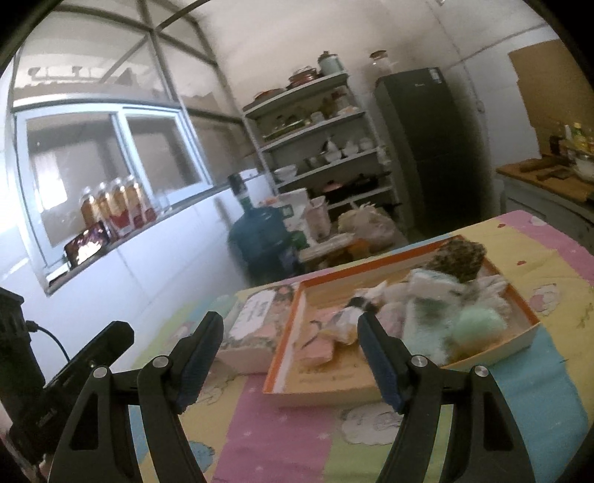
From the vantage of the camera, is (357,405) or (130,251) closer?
(357,405)

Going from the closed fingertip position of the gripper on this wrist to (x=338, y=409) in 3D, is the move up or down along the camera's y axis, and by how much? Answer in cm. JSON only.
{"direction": "down", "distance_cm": 12.1}

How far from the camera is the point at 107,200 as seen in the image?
488 mm

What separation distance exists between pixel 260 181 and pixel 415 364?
72.38 inches

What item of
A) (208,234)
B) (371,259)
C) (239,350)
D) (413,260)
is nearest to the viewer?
(239,350)

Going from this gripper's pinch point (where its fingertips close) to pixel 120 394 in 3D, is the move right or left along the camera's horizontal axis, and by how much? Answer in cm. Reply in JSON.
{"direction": "left", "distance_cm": 6.5}

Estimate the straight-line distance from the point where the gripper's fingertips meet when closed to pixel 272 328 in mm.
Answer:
166

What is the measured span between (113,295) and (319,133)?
6.736 feet

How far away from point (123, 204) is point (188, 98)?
126.2 centimetres

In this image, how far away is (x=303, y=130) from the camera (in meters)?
1.702

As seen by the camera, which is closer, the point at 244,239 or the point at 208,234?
the point at 208,234

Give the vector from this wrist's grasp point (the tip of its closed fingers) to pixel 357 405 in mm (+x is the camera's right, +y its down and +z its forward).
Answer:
(64, 114, 57)

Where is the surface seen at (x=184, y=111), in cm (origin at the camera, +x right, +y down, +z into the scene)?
(-63.8, -84.7, 105.8)

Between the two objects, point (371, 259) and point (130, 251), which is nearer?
point (371, 259)

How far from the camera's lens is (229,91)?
1905mm

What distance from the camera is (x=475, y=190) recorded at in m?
1.439

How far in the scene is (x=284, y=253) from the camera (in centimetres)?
107.5

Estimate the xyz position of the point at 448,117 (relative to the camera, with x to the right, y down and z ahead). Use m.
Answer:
(1.209, -1.061, 1.226)

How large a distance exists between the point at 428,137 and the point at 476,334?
1783 millimetres

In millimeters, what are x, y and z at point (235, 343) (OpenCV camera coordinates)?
(-72, 114, 271)

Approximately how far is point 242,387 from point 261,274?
0.881 metres

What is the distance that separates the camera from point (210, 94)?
1.610 meters

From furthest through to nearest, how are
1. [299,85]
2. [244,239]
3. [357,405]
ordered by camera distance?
[299,85] → [244,239] → [357,405]

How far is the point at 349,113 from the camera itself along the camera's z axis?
1608 mm

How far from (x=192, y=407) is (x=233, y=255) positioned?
2.827 ft

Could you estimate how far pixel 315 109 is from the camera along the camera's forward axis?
1.873 metres

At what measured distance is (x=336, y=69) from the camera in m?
1.407
